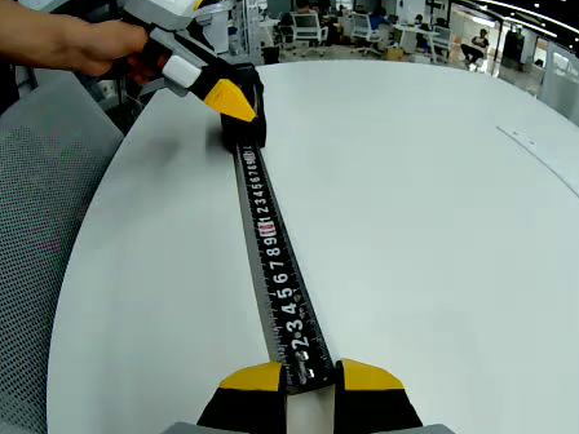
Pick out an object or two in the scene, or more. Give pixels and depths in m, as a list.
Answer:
- case [246, 131]: 0.263 m
- blade [277, 273]: 0.151 m

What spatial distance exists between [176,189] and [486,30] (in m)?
6.077

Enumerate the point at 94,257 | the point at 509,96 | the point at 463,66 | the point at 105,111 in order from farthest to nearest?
1. the point at 463,66
2. the point at 105,111
3. the point at 509,96
4. the point at 94,257

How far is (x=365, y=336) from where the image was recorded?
134 millimetres

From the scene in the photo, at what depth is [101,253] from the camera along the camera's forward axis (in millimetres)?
186

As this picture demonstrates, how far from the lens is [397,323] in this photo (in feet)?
0.451

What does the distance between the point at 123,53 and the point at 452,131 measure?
0.400 meters

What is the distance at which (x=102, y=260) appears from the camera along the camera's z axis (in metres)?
0.181

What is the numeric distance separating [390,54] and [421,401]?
15.503 feet

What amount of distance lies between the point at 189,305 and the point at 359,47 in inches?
199.12

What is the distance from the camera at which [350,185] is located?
0.228m

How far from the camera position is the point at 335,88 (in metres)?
0.427

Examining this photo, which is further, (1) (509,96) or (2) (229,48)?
(2) (229,48)

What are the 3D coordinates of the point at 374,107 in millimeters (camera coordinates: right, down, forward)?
(119, -159, 359)

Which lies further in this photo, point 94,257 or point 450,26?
point 450,26

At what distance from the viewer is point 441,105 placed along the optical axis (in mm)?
390

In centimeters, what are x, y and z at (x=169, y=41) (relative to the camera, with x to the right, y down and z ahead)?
(-11.1, -15.7, 19.2)

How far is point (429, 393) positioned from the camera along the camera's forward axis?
10.6 centimetres
